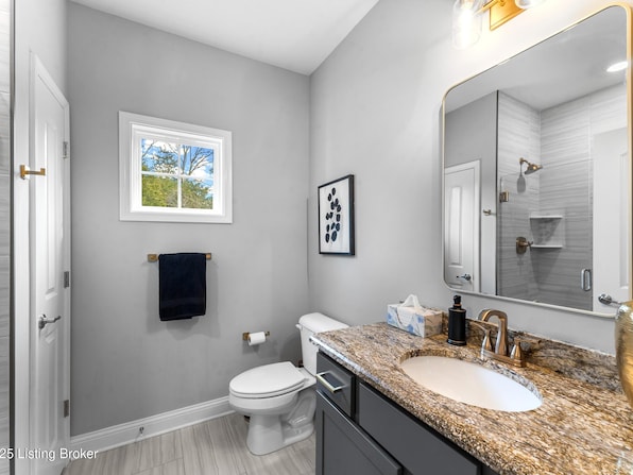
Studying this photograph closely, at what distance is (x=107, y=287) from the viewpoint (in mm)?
1797

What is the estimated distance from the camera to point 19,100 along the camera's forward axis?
1100 millimetres

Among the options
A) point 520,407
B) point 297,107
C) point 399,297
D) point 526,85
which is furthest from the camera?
point 297,107

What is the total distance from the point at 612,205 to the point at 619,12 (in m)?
0.53

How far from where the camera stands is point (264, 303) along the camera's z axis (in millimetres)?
2302

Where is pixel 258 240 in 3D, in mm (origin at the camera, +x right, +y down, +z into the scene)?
(-464, 26, 2292)

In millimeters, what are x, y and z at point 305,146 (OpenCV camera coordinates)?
(-99, -787, 2483)

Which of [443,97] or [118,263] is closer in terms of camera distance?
[443,97]

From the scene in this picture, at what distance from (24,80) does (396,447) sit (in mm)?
1867

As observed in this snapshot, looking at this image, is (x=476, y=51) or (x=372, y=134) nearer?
(x=476, y=51)

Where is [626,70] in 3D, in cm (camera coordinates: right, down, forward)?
(84, -46, 80)

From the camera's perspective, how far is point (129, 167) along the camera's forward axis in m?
1.87

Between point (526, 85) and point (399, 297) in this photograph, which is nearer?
point (526, 85)

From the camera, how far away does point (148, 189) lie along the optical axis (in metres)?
1.99

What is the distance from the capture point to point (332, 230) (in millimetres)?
2112

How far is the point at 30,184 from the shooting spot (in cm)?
118

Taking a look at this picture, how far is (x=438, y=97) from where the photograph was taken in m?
1.34

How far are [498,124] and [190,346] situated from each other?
86.8 inches

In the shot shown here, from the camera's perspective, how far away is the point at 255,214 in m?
2.28

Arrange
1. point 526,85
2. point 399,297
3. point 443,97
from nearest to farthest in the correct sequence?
point 526,85
point 443,97
point 399,297

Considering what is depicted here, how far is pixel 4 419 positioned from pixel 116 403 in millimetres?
932

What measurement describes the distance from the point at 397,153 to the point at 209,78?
60.0 inches

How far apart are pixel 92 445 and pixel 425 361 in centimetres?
206
